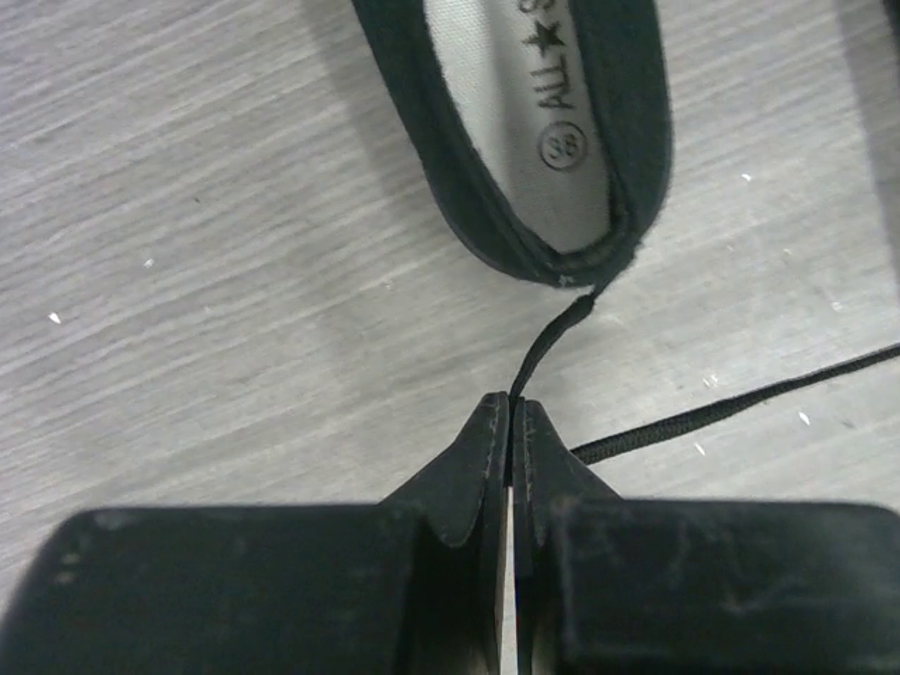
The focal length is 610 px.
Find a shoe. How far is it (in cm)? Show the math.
Pixel: (525, 80)
Opposite edges: (414, 143), (670, 143)
Size in pixels = 670 - 414 = 256 px
True size ≈ 6.0 cm
Depth = focal length · true size / size in pixels = 610 · 6.0 / 256 = 14.3 cm
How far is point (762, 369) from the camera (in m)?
0.192
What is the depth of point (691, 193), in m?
0.182
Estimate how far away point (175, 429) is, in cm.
19.7
